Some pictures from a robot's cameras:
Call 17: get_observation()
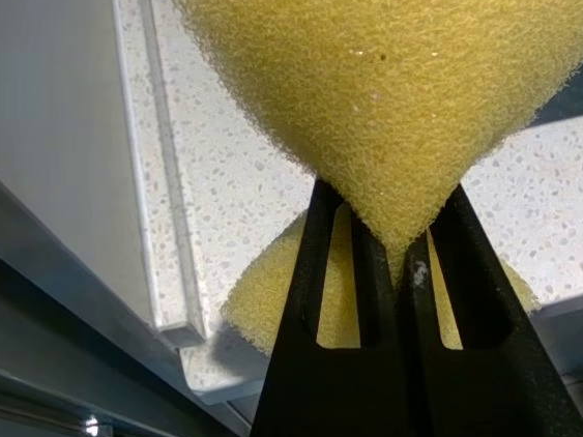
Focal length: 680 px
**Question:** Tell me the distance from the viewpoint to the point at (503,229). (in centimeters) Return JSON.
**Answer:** {"value_cm": 34.6}

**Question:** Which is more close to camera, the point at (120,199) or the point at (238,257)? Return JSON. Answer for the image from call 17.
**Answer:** {"value": "point at (120,199)"}

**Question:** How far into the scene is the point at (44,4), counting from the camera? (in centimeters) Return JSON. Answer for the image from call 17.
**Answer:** {"value_cm": 22.4}

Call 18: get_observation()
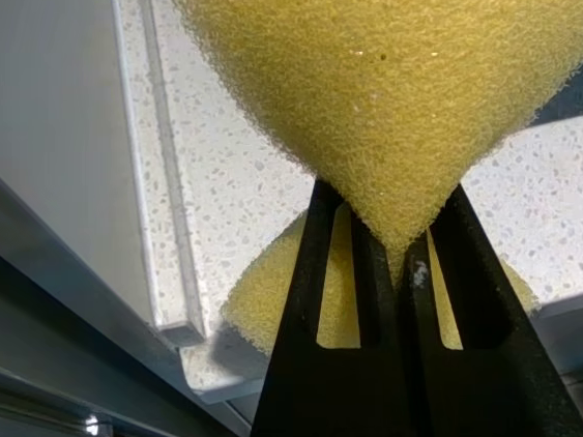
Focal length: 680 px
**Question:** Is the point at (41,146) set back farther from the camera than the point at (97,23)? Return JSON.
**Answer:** {"value": false}

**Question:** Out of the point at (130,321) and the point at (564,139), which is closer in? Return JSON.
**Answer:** {"value": "point at (130,321)"}

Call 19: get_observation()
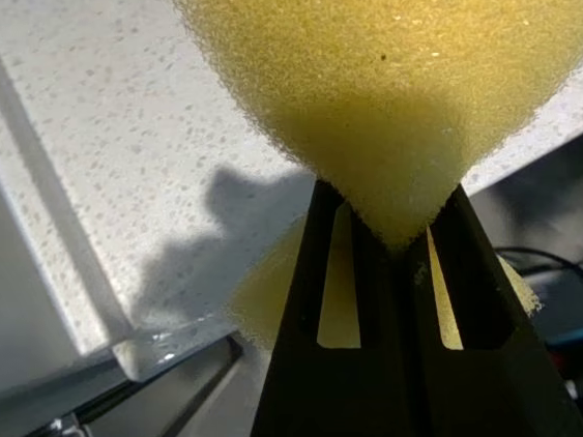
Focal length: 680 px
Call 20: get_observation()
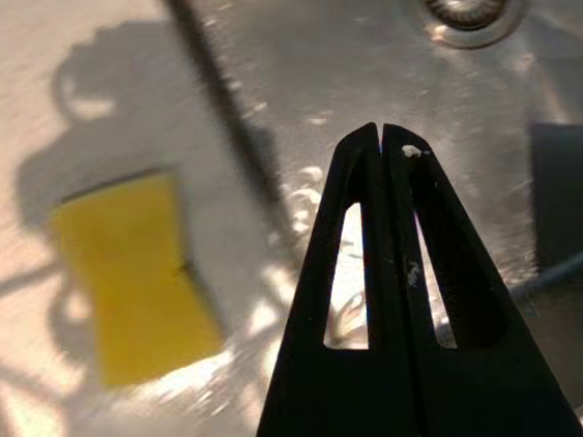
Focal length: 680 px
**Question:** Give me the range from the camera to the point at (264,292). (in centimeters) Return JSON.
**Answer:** {"value_cm": 34.5}

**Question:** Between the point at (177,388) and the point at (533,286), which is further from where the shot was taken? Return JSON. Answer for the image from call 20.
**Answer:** {"value": "point at (533,286)"}

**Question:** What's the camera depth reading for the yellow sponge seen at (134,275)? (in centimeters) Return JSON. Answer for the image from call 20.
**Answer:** {"value_cm": 32.9}

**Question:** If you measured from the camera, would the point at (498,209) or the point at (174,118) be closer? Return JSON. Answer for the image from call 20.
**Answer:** {"value": "point at (174,118)"}

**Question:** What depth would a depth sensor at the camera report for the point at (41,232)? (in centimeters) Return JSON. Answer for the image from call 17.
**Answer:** {"value_cm": 17.9}

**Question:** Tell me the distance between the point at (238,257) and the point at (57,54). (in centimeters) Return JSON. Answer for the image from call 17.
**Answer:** {"value_cm": 15.3}

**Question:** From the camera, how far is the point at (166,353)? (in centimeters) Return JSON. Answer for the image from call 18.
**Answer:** {"value_cm": 31.2}

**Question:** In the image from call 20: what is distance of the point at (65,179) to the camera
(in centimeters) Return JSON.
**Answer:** {"value_cm": 33.8}

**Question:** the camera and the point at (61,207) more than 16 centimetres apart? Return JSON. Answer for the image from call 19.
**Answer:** {"value": true}

